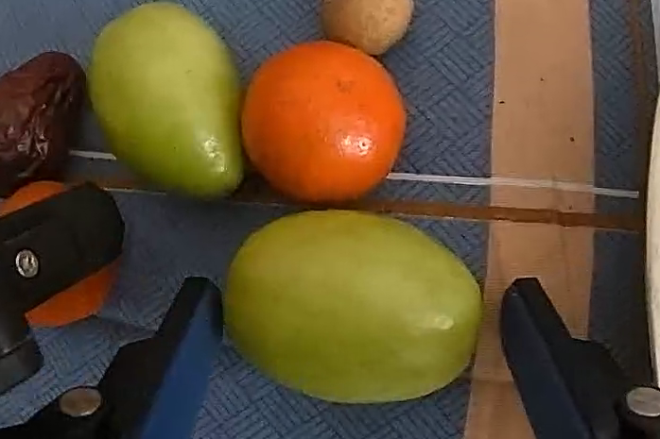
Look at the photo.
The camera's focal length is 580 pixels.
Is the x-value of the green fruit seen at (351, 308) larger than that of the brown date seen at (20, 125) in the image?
Yes
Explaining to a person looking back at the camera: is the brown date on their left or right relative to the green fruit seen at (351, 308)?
Right
